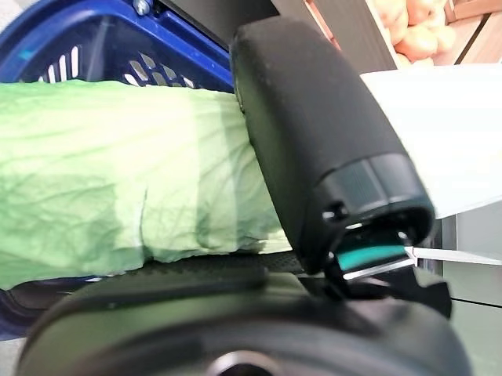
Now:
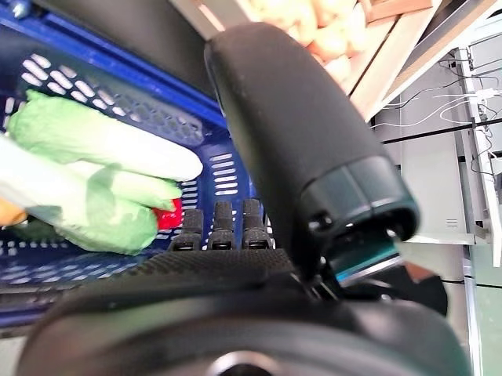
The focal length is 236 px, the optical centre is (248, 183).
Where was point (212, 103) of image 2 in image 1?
hidden
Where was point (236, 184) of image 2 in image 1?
hidden
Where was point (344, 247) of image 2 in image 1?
on the gripper
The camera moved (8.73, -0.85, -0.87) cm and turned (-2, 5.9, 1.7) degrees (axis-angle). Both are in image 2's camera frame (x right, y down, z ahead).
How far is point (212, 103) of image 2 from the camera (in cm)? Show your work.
Same point in image 1: hidden, so can't triangulate
Estimated depth ≈ 38.8 cm
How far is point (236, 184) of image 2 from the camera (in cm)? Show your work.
Same point in image 1: hidden, so can't triangulate
Estimated depth ≈ 42.9 cm
